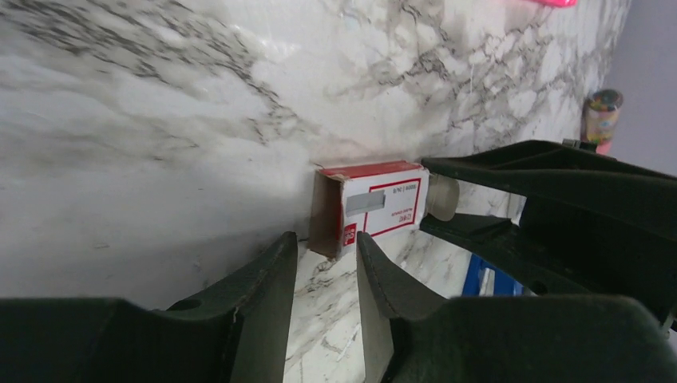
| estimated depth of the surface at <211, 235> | 4.8 inches |
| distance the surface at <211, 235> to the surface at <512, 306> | 4.3 inches |
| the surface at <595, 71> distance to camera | 21.1 inches |
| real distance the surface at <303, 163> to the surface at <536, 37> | 11.0 inches |
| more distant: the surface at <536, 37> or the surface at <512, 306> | the surface at <536, 37> |
